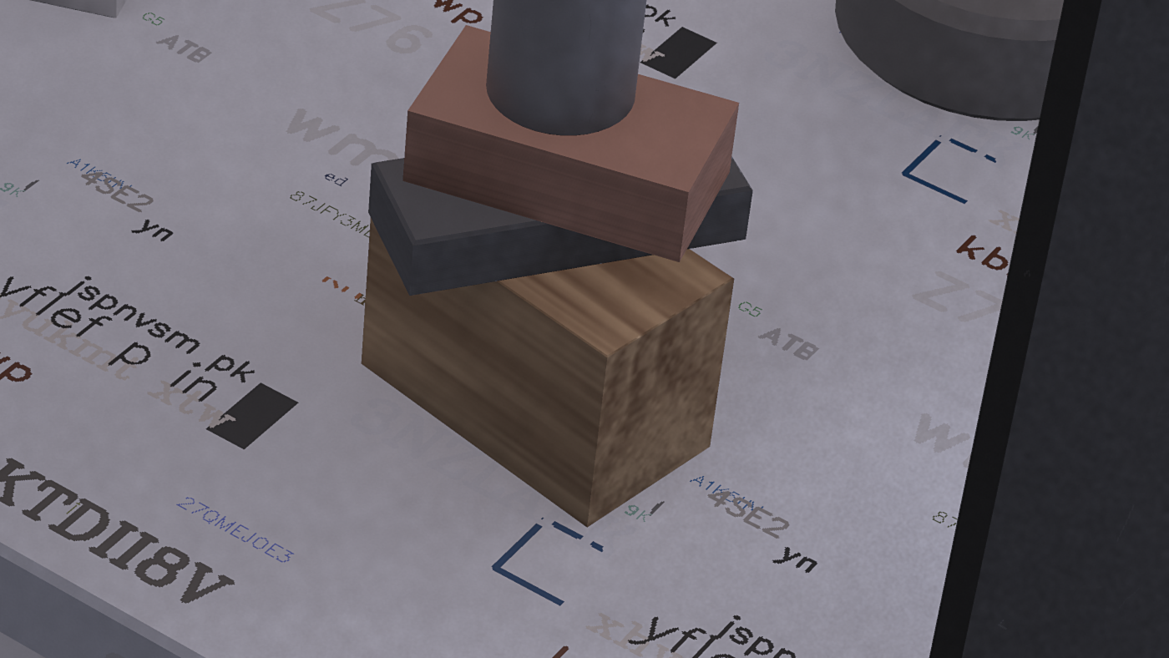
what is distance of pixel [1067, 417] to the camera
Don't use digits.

Sixty-three centimetres.

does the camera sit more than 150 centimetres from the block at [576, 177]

No.

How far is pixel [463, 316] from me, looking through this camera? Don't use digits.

Ninety-three centimetres.

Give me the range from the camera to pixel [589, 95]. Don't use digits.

Eighty-nine centimetres.

